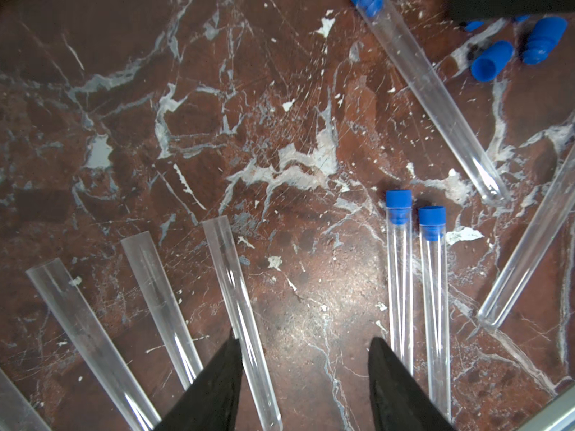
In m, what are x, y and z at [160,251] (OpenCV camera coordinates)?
(-0.082, 0.022, 0.164)

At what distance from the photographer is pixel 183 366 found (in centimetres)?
17.2

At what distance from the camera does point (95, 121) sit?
0.154 meters

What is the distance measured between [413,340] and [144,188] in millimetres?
209

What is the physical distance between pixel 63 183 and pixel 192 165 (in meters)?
0.079

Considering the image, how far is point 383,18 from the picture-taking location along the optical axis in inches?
5.71

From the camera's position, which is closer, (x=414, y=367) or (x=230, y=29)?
(x=230, y=29)

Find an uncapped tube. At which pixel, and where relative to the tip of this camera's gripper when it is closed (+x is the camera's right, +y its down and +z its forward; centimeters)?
(240, 297), offset (-3.8, 0.2, 7.2)

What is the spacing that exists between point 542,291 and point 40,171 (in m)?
0.349

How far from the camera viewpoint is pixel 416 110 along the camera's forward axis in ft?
0.501

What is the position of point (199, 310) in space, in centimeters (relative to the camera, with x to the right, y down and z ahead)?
(-5.9, 6.0, 16.8)

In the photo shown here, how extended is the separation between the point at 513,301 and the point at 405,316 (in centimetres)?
7.4

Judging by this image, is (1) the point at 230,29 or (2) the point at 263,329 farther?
(2) the point at 263,329

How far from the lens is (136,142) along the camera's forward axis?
15.5 cm

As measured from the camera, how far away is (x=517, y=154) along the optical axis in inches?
6.13

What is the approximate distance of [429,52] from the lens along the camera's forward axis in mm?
148

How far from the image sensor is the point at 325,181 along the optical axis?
15.8 centimetres
